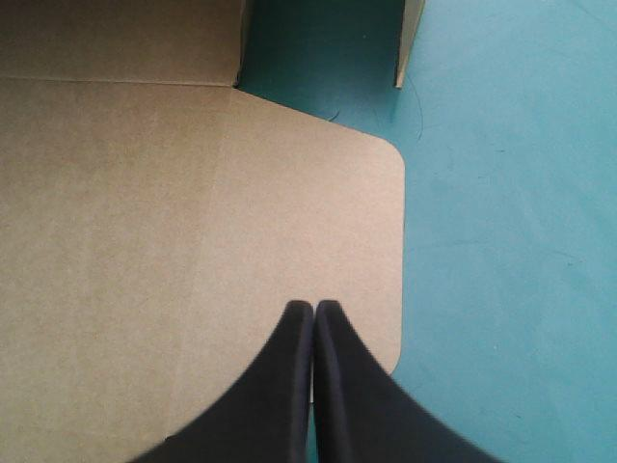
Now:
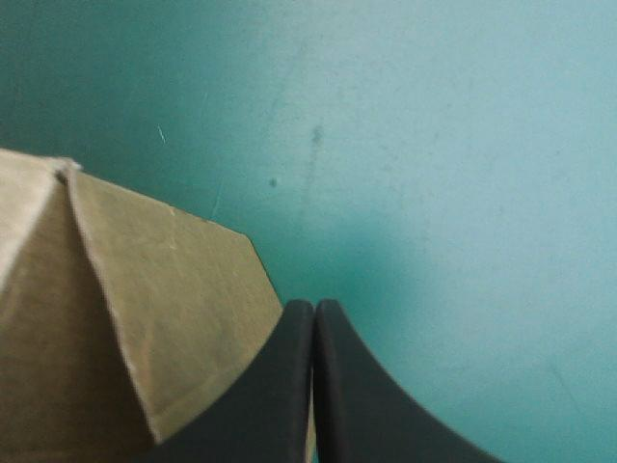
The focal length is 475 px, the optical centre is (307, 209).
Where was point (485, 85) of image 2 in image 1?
out of view
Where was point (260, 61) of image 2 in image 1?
out of view
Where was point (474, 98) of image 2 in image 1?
out of view
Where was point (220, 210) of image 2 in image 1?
out of view
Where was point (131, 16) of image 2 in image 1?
out of view
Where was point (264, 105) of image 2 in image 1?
out of view
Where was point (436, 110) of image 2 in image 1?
out of view
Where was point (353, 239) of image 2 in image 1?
out of view
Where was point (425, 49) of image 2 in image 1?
out of view
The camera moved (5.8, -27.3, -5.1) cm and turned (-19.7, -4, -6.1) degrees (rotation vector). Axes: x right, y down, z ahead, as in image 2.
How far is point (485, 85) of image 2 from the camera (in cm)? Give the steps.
Match in image 1: out of view, so can't triangulate
Depth ≈ 26.7 cm
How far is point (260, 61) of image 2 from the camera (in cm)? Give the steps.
Match in image 1: out of view, so can't triangulate
Depth ≈ 28.6 cm
